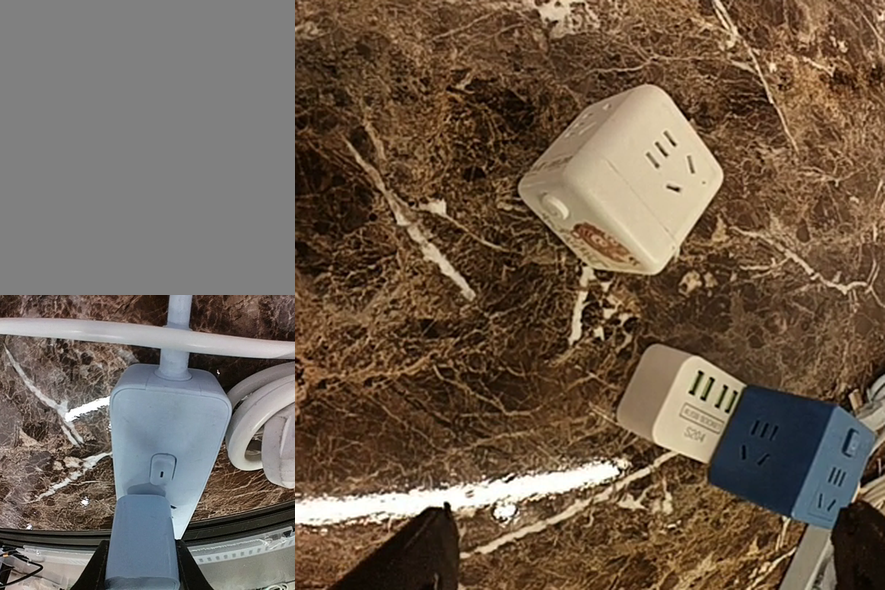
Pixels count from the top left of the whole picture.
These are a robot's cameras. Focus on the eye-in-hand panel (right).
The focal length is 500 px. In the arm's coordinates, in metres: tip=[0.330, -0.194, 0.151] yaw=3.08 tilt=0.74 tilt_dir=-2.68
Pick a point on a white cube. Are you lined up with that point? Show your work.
White cube: at (624, 176)
Where the gripper would land if it went straight down: (450, 385)
Offset right in the image ~ 0.052 m
Offset up in the image ~ 0.082 m
Image right, in the arm's axes = (cos(yaw), sin(yaw)) = (cos(3.08), sin(3.08)) = (-0.998, 0.062)
Image up, in the arm's axes = (-sin(yaw), cos(yaw)) = (-0.062, -0.998)
Move = offset right * image right + offset up * image up = 0.052 * (-0.998, 0.062) + 0.082 * (-0.062, -0.998) = (-0.057, -0.079) m
New position = tip + move = (0.330, -0.194) + (-0.057, -0.079) = (0.273, -0.273) m
Length of the move = sqrt((-0.057)**2 + (-0.079)**2) = 0.097 m
Lined up (within 0.02 m)? 0.097 >= 0.02, so no
